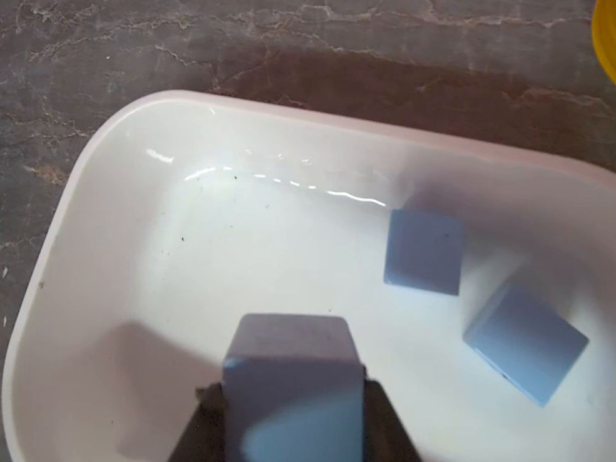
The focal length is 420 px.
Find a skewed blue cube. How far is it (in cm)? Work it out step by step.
Position in the image: (424, 254)
Edges: (387, 247), (462, 256)
Apparent span = sqrt((462 - 387)^2 + (256 - 247)^2) = 76 px
Real span: about 3.0 cm
Depth = focal length * real span / apparent span = 420 * 3.0 / 76 = 16.6 cm
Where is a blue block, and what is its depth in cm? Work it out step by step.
Position in the image: (290, 366)
Edges: (227, 412), (362, 414)
Apparent span = sqrt((362 - 227)^2 + (414 - 412)^2) = 135 px
Real span: about 2.7 cm
Depth = focal length * real span / apparent span = 420 * 2.7 / 135 = 8.4 cm
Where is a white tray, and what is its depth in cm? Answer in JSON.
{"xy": [228, 202], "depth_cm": 23.8}
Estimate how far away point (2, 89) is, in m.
0.320
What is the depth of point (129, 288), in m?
0.234
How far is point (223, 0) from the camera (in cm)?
28.1
